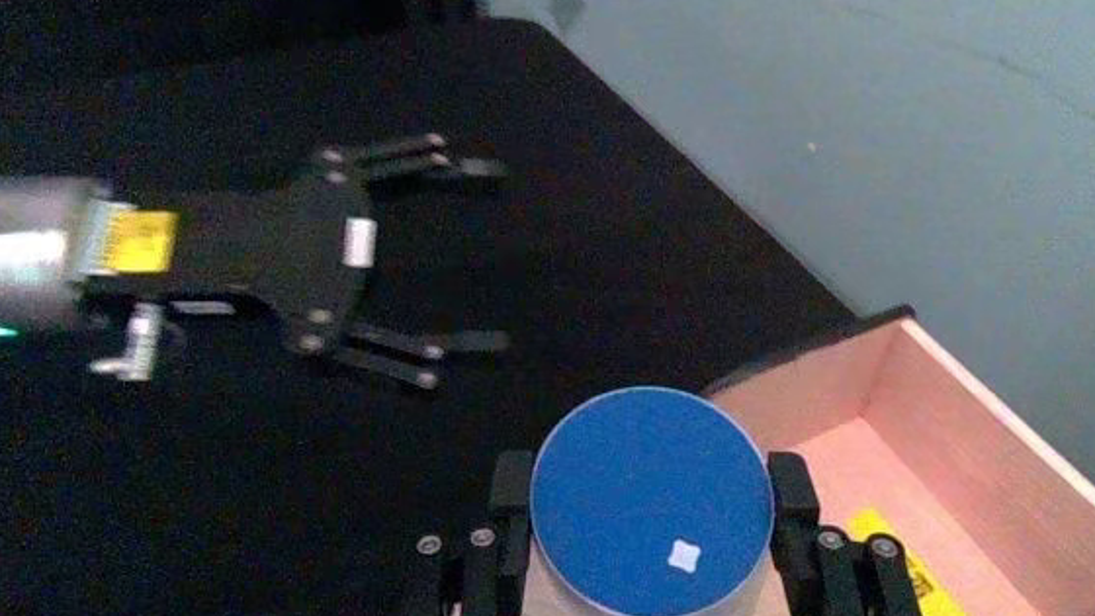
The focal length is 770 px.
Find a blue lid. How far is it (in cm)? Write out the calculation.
Position in the image: (652, 491)
Edges: (530, 502), (771, 502)
Span in pixels = 771 - 530 = 241 px
Actual span ≈ 4.7 cm
Distance from the camera = focal length · actual span / span in pixels = 770 · 4.7 / 241 = 15.0 cm
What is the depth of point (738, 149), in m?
0.547
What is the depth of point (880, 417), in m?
0.297
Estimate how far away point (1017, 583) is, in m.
0.253
